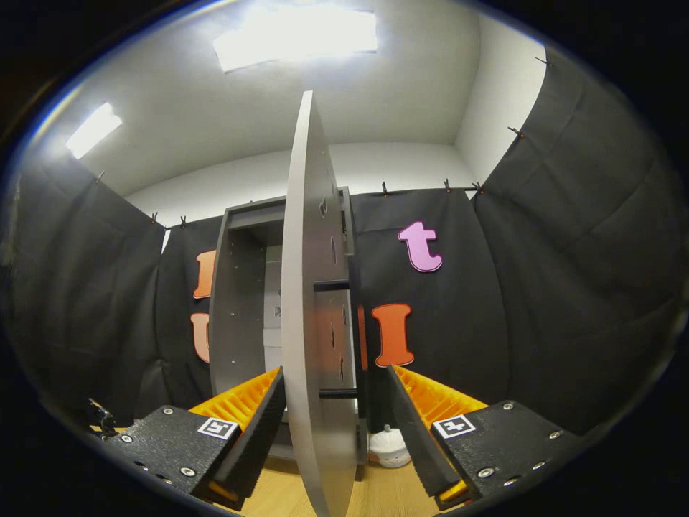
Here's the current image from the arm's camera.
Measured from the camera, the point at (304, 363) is 114 mm away.
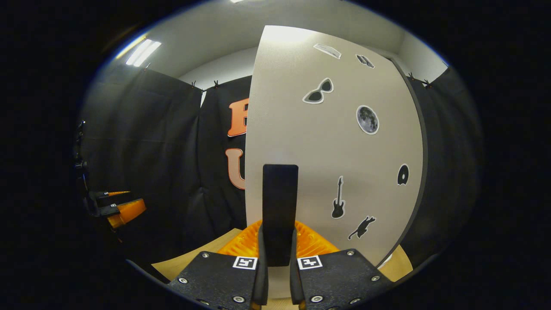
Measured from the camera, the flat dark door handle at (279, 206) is 123 mm away.
